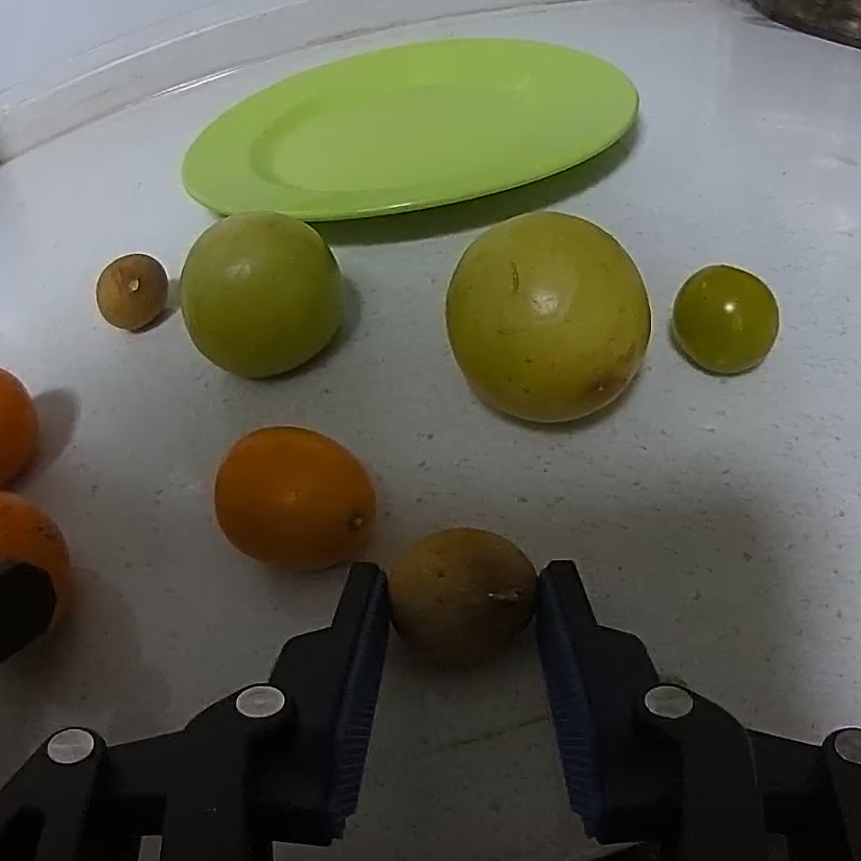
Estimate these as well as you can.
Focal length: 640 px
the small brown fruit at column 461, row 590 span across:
2.6 cm.
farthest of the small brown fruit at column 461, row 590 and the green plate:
The green plate.
